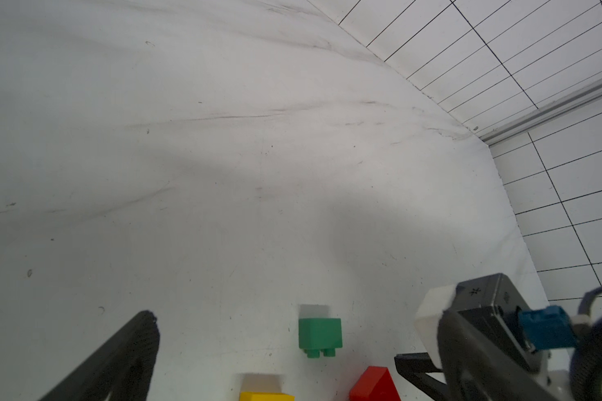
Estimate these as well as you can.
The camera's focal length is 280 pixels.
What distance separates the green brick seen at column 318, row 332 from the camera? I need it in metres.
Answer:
The depth is 0.205 metres.
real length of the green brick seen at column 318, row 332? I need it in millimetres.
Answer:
Estimated 35 millimetres.
